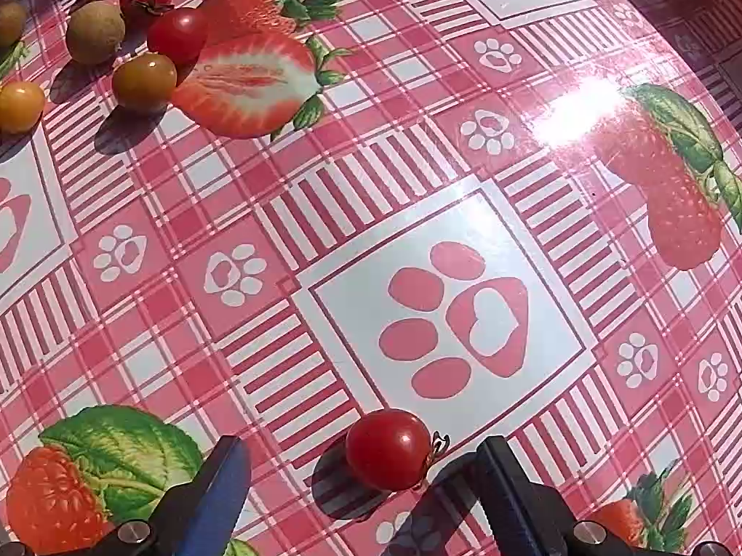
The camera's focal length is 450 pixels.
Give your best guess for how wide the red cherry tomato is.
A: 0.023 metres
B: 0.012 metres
A
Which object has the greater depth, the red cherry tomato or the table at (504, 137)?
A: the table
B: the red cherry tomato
A
